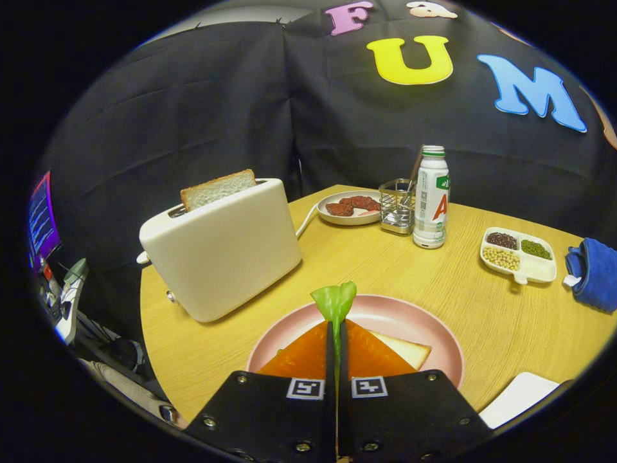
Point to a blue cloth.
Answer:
(599, 274)

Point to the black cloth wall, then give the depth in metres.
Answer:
(209,109), 0.665 metres

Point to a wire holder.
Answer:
[397,206]

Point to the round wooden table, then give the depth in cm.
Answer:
[384,271], 31.6 cm

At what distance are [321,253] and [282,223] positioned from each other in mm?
125

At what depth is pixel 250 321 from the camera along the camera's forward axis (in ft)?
0.875

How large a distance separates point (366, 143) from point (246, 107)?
0.562 m

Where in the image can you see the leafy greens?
(336, 300)

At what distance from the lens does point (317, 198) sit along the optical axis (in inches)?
28.40

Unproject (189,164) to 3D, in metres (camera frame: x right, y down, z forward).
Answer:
(-0.491, -0.310, 0.712)

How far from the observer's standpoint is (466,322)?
0.584ft

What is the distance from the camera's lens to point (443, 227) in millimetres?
318

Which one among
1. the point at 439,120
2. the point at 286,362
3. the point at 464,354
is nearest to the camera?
the point at 286,362

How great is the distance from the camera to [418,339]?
171mm

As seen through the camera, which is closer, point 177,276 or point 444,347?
point 444,347

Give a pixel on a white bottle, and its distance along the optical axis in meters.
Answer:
(431, 197), 0.296 meters

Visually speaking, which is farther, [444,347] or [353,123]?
[353,123]

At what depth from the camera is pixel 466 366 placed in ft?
0.406

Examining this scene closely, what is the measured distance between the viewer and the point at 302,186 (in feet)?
3.442

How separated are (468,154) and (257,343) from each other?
0.719 meters

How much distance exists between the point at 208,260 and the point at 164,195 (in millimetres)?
669

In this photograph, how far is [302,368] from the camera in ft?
0.263

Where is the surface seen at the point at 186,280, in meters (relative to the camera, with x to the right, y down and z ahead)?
(-0.158, 0.067, 0.230)
